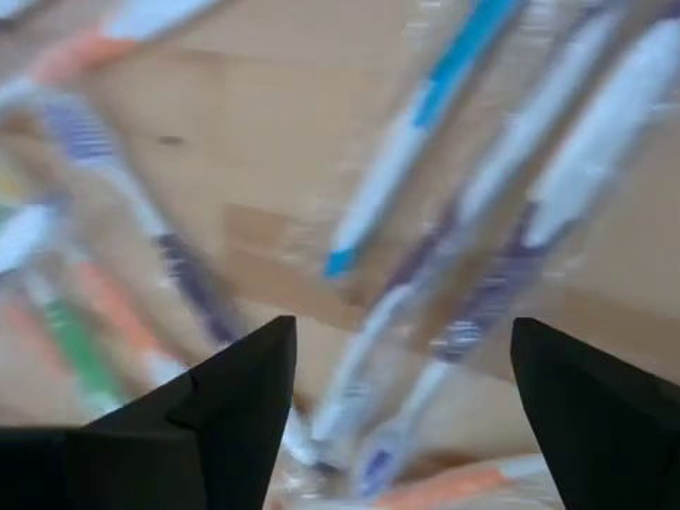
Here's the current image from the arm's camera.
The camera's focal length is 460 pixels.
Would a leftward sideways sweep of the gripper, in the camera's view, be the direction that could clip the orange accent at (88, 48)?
yes
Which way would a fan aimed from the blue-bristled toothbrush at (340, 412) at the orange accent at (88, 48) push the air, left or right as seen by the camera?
left
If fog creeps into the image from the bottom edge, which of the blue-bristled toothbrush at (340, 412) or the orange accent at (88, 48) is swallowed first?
the blue-bristled toothbrush
